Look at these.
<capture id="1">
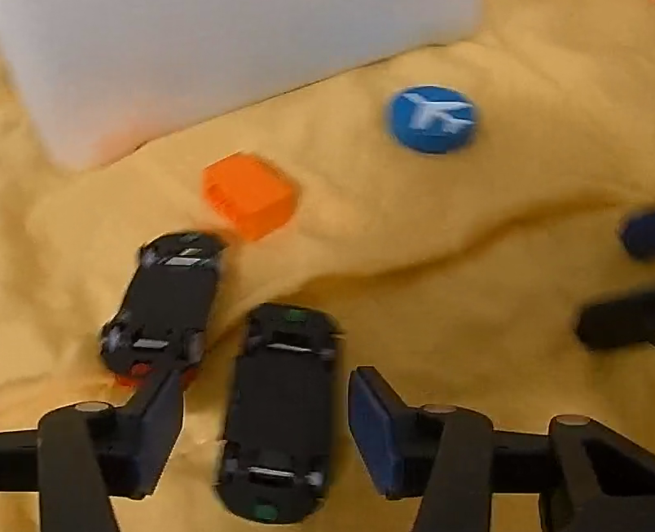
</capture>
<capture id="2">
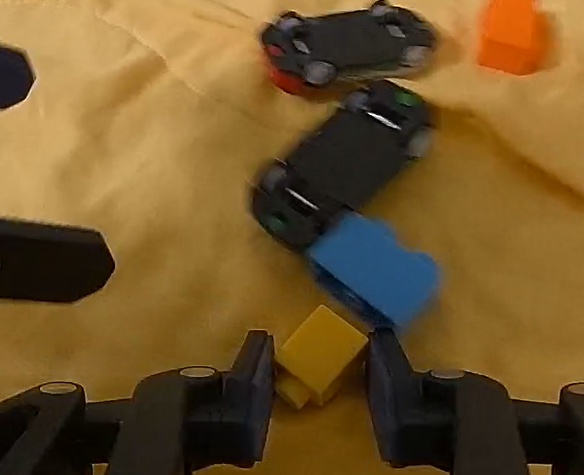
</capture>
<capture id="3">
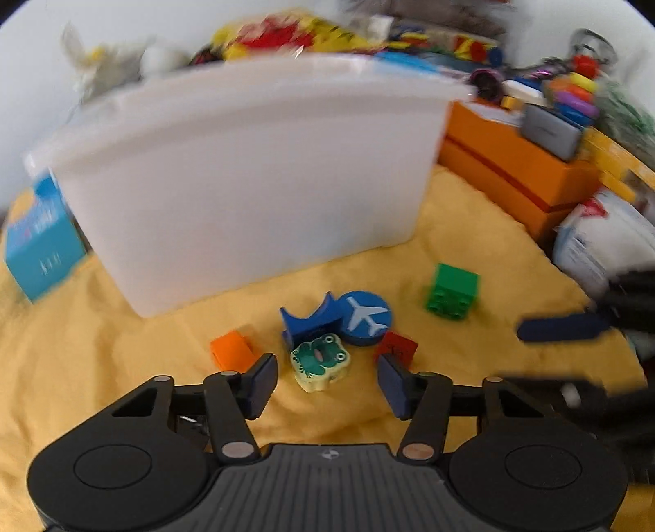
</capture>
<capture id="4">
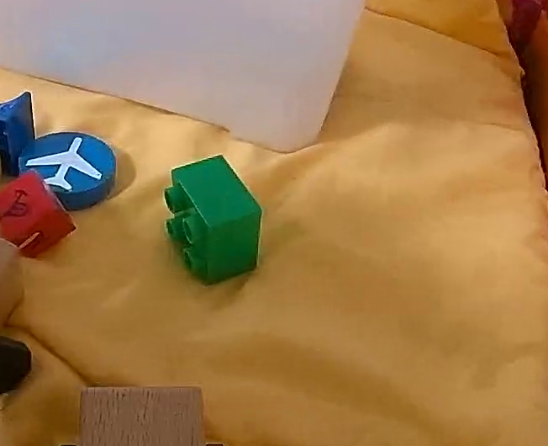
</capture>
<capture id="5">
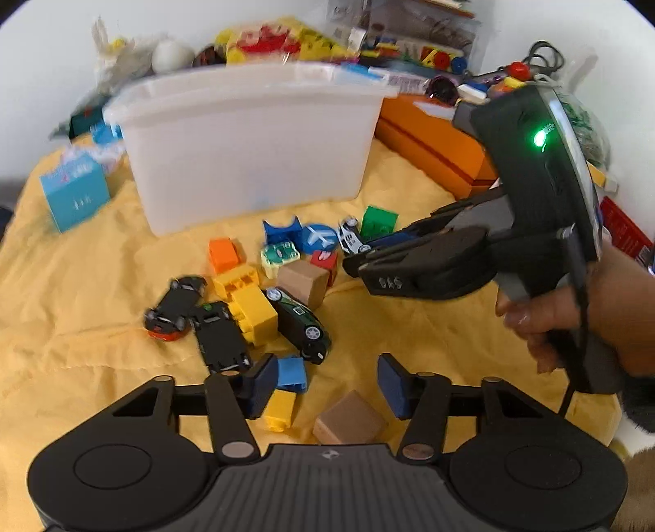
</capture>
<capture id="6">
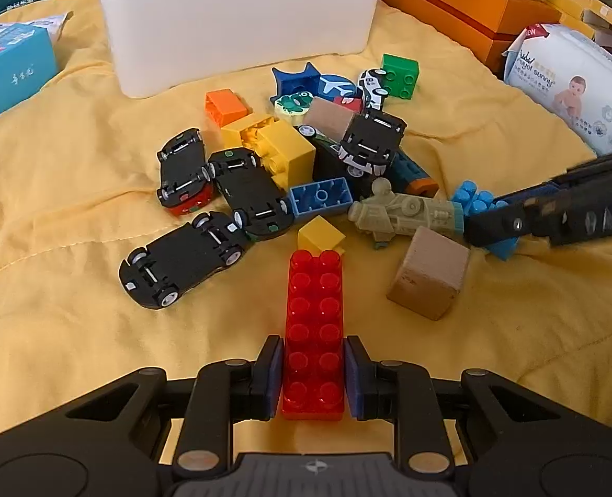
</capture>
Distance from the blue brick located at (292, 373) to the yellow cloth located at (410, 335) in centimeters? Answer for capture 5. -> 9.2 cm
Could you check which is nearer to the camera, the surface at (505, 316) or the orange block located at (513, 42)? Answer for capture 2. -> The surface at (505, 316)
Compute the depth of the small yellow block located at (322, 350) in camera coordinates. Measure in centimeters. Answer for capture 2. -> 14.5 cm
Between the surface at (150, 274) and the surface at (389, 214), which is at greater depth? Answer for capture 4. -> The surface at (389, 214)
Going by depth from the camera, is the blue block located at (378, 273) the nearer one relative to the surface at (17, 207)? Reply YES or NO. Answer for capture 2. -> YES
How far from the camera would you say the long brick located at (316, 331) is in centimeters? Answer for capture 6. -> 14.3 cm
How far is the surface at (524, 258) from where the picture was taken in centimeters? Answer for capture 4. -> 24.7 cm
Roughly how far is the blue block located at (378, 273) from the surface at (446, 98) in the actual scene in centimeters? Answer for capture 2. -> 7.4 cm
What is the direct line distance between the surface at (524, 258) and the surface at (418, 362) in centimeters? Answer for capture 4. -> 8.0 cm
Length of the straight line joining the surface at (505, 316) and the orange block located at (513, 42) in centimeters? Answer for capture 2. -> 10.2 cm
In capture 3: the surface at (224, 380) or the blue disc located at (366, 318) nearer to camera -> The surface at (224, 380)
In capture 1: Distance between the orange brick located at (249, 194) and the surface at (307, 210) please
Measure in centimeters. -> 2.4 cm
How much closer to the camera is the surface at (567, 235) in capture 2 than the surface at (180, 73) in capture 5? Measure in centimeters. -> 8.8 cm
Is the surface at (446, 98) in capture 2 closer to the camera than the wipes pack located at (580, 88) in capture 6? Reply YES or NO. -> YES
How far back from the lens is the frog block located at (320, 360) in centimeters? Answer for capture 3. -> 15.9 cm
